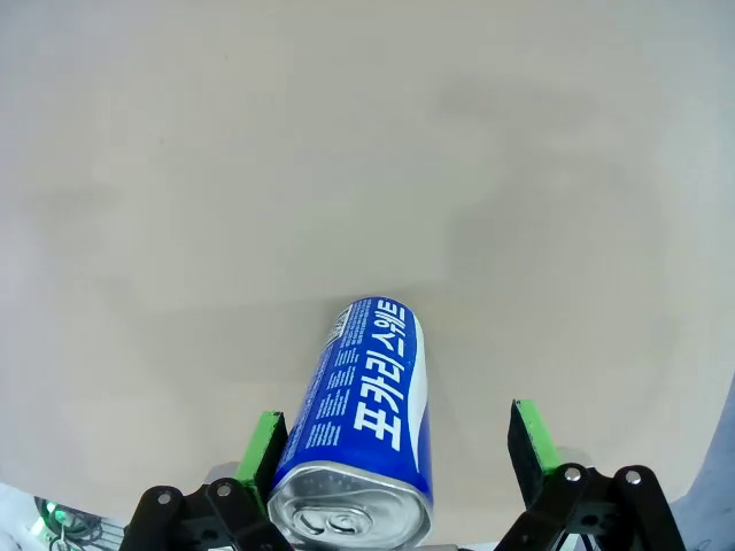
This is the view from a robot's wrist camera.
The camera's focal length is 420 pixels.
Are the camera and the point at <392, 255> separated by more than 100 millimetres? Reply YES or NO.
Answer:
YES
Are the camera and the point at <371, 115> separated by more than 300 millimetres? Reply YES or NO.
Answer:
NO
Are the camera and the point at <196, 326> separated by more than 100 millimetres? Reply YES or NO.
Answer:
YES
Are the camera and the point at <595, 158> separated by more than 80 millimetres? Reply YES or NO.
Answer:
YES
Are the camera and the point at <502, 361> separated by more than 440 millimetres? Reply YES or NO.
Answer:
NO
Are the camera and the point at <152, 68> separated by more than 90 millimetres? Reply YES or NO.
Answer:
YES
